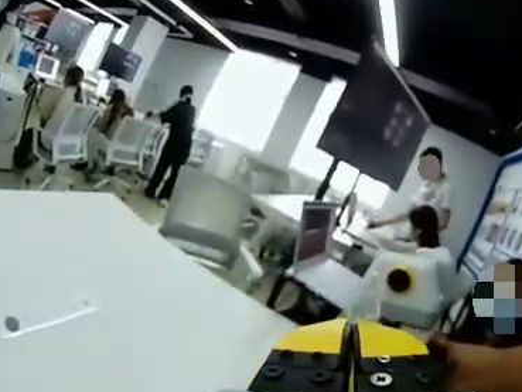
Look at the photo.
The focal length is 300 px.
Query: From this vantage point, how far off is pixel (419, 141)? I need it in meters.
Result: 1.13 metres
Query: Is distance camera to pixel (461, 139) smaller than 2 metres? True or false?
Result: False
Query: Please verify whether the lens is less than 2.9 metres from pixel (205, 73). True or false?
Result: False
